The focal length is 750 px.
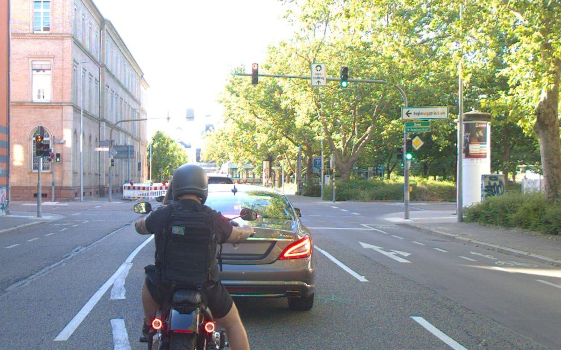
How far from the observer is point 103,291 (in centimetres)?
1015

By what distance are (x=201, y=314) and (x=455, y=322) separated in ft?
15.0

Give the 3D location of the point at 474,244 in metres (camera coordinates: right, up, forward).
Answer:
(5.00, -1.72, 19.95)

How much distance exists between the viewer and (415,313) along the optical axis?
29.2 feet

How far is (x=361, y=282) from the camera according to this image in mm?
11431

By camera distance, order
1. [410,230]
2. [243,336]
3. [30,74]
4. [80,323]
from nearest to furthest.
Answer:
[243,336], [80,323], [410,230], [30,74]

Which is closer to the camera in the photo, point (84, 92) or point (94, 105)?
point (84, 92)

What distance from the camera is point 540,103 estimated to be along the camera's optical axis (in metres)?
21.8

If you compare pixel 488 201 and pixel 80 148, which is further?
pixel 80 148

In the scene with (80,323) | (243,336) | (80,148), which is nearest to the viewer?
(243,336)

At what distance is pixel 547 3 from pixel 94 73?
4388 centimetres

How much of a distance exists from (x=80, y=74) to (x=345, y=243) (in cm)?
3612

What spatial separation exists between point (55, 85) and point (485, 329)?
43.1 m

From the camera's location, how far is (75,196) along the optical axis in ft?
157

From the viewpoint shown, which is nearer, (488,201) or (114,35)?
(488,201)

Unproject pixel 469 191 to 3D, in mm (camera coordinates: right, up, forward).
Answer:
(8040, -675, 32903)

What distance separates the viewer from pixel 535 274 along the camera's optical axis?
13.2 metres

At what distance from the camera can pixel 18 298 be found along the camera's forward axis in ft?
31.6

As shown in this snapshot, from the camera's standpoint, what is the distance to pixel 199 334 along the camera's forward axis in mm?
4538

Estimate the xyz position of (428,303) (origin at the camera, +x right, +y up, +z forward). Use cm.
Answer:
(186, -155, 967)

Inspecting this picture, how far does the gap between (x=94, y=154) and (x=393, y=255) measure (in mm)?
44004

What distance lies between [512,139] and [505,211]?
32.7m

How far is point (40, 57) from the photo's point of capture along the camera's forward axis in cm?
4712
